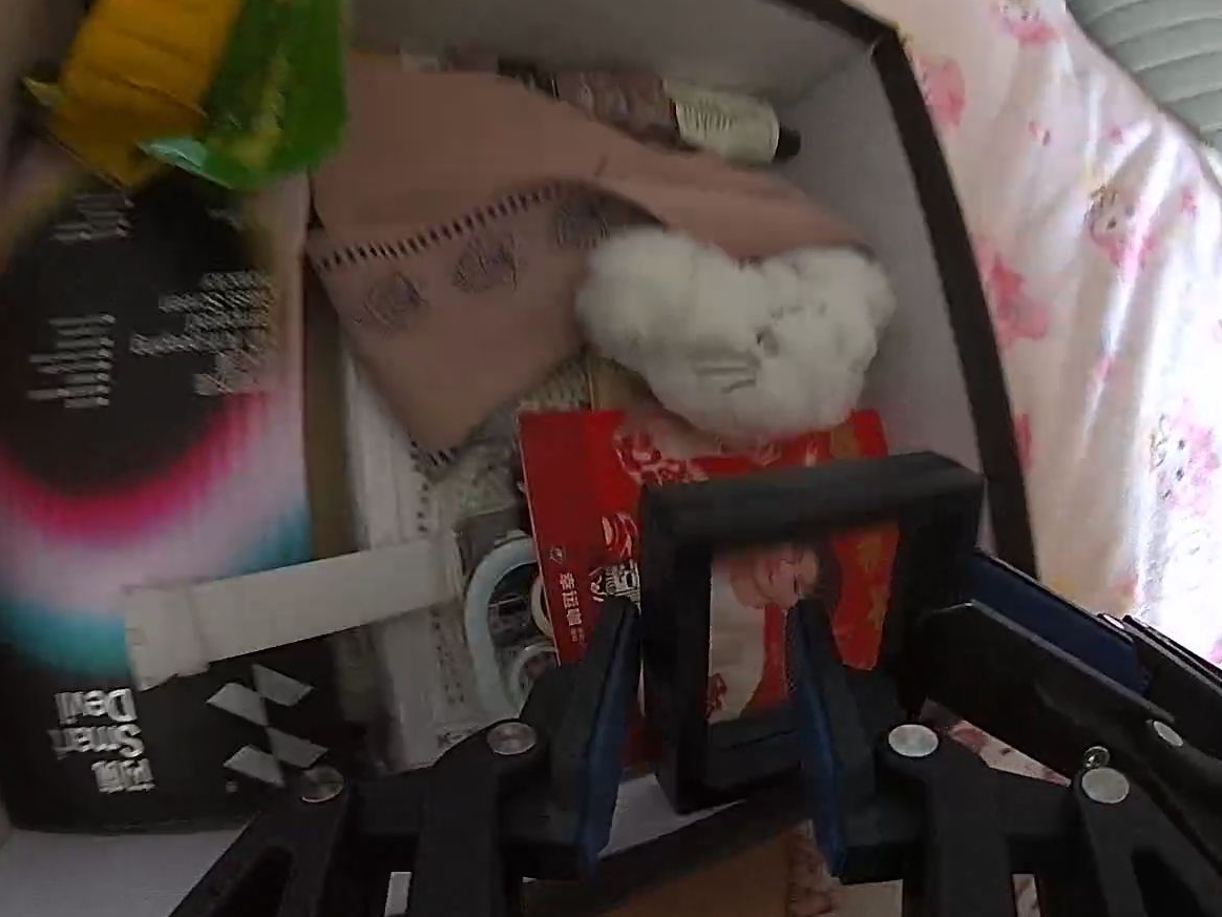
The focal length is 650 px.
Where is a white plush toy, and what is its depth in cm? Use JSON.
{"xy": [751, 349], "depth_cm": 16.1}
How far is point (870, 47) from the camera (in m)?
0.213
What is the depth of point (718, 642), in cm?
16.8
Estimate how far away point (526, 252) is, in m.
0.158
